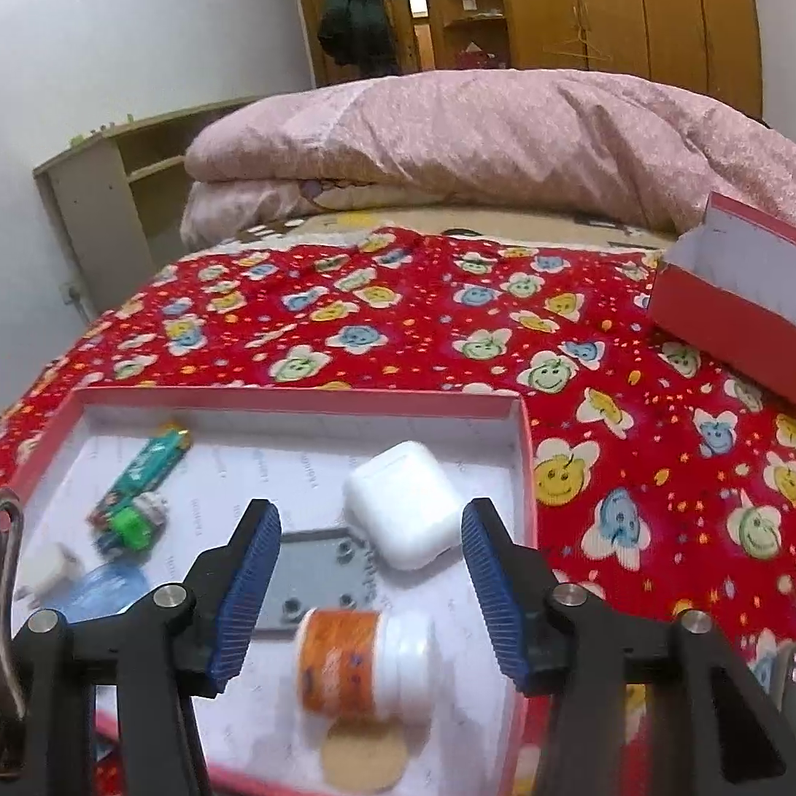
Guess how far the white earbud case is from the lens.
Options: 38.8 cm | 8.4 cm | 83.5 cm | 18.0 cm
18.0 cm

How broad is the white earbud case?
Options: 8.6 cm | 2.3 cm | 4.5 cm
4.5 cm

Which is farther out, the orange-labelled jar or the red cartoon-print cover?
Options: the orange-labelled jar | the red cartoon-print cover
the red cartoon-print cover

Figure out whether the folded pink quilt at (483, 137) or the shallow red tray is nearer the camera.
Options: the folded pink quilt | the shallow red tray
the shallow red tray

